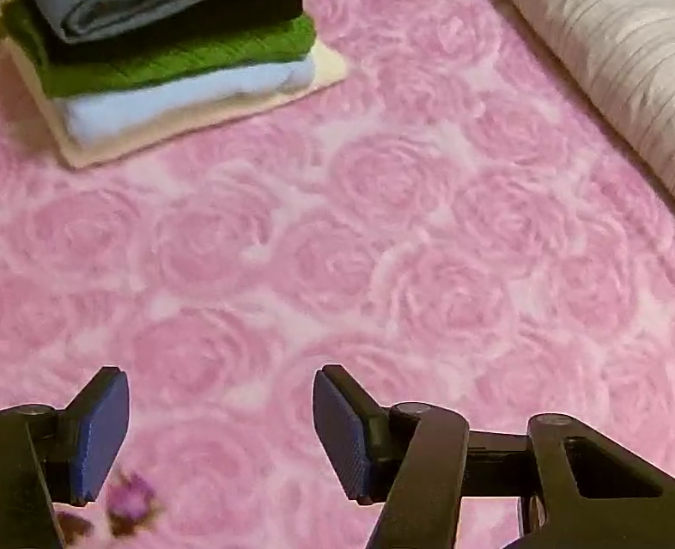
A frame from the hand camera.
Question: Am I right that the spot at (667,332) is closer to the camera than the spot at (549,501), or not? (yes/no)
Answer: No.

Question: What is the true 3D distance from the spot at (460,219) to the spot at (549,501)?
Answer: ~0.571 m.

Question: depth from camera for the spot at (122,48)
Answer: ~0.508 m.

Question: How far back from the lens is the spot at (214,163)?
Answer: ~0.619 m.

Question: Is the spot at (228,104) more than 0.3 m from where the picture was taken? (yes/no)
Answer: Yes.

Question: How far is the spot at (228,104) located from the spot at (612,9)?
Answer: ~0.498 m.

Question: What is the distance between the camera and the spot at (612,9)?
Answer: ~0.703 m.

